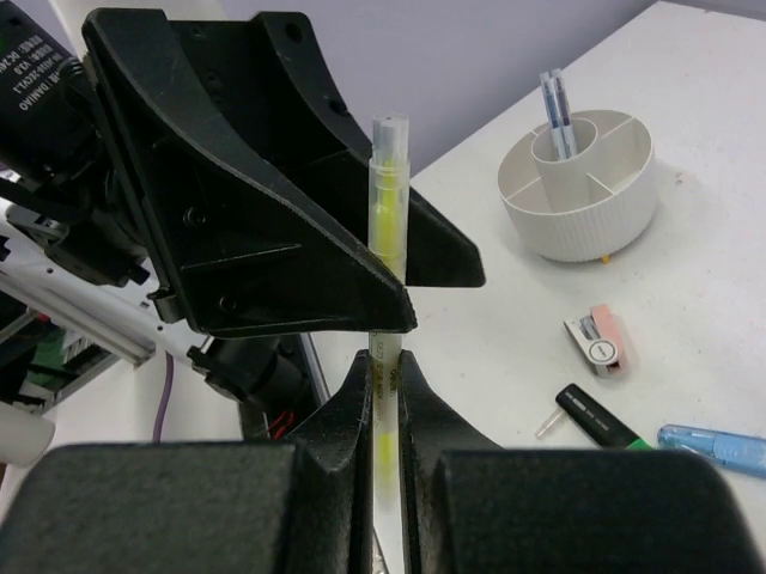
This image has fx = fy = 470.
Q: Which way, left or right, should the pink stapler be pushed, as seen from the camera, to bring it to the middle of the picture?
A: Left.
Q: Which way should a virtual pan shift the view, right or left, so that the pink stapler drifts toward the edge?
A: Left.
